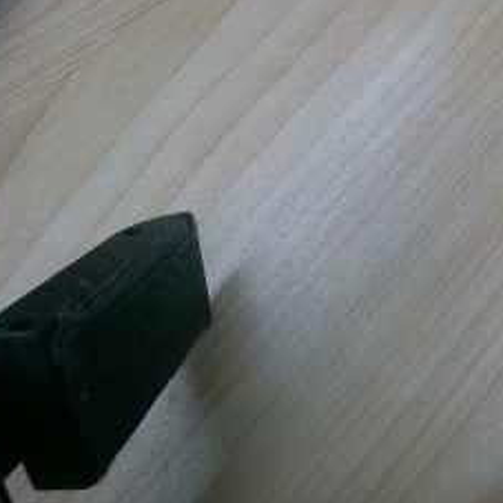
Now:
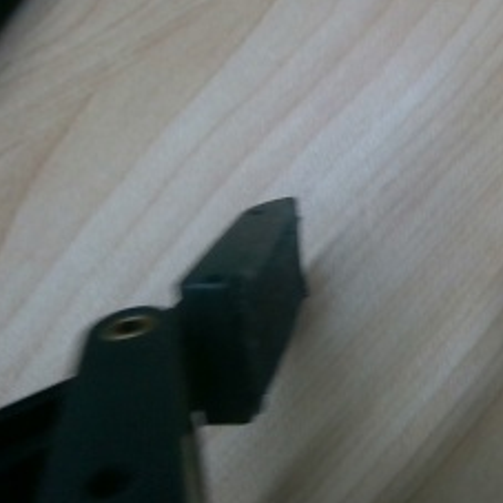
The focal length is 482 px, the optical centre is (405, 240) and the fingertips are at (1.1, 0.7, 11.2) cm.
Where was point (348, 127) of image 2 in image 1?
[338, 92]
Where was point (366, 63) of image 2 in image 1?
[355, 26]
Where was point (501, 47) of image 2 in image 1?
[495, 3]
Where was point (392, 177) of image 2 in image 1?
[380, 146]
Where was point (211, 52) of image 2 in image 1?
[194, 24]
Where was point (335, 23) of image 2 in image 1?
out of view
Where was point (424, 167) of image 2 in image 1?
[418, 129]
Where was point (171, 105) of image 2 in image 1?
[154, 79]
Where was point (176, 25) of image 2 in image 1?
[157, 0]
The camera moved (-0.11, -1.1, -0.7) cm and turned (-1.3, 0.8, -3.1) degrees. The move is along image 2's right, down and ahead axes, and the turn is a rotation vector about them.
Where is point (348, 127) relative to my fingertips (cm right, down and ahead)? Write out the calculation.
Same point in image 1: (338, 92)
Lens distortion: small
Without the rotation = (338, 92) rotated by (1.3, -0.8, 3.1) degrees = (339, 76)
Disparity in y = 76 - 127 = -51 px
Pixels from centre = 76 - 240 = -164 px
Depth = (focal length * move down - pixels from centre * move ahead) / disparity = (482 * (-1.1) - (-164) * (-0.7)) / (-51) = (-530.2 - 114.8) / (-51) = -645 / (-51) = 12.6 cm
Right of the camera = (x - centre x) * depth / focal length = (348 - 405) * 12.6 / 482 = -1.5 cm
Down from the camera = (y - centre y) * depth / focal length = (127 - 240) * 12.6 / 482 = -3.0 cm
From the fingertips = (right, down, depth) - fingertips = (-1.5, -3.0, 12.6) - (1.1, 0.7, 11.2) = (-2.6, -3.7, 1.4) cm
Between the fingers? no
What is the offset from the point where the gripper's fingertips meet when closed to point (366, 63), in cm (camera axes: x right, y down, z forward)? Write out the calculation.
Same point in image 1: (355, 26)
Lens distortion: small
Without the rotation = (355, 26) rotated by (1.3, -0.8, 3.1) degrees = (360, 10)
Disparity in y = 10 - 63 = -53 px
Pixels from centre = 10 - 240 = -230 px
Depth = (focal length * move down - pixels from centre * move ahead) / disparity = (482 * (-1.1) - (-230) * (-0.7)) / (-53) = (-530.2 - 161) / (-53) = -691.2 / (-53) = 13.0 cm
Right of the camera = (x - centre x) * depth / focal length = (366 - 405) * 13.0 / 482 = -1.1 cm
Down from the camera = (y - centre y) * depth / focal length = (63 - 240) * 13.0 / 482 = -4.8 cm
From the fingertips = (right, down, depth) - fingertips = (-1.1, -4.8, 13.0) - (1.1, 0.7, 11.2) = (-2.2, -5.5, 1.8) cm
Between the fingers? no
